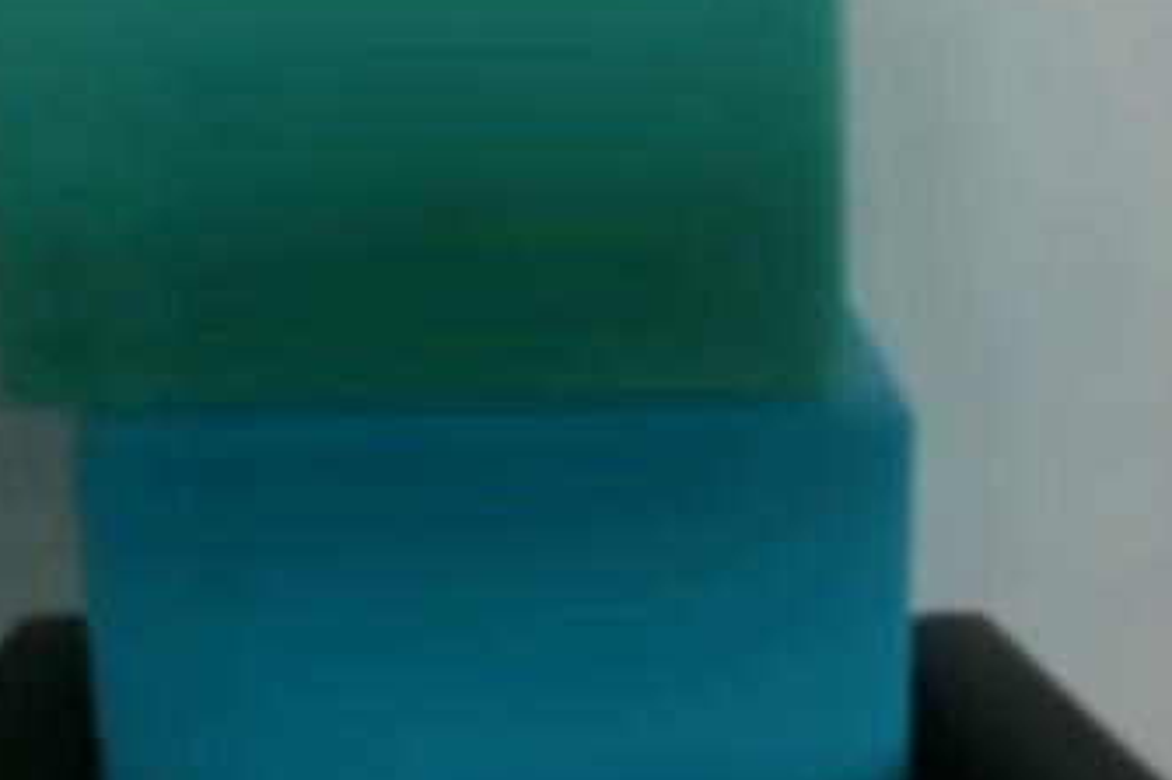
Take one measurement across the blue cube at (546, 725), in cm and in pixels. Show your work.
True size ≈ 4.0 cm
Edges: (99, 725), (907, 725)
Apparent size = 907 - 99 = 808 px
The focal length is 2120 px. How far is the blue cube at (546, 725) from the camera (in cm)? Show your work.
Depth = focal length · true size / apparent size = 2120 · 4.0 / 808 = 10.5 cm
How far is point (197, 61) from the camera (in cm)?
10.3
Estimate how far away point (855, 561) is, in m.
0.104
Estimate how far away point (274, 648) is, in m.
0.103
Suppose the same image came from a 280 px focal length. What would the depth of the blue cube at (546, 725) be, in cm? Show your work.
Depth = focal length · true size / apparent size = 280 · 4.0 / 808 = 1.4 cm
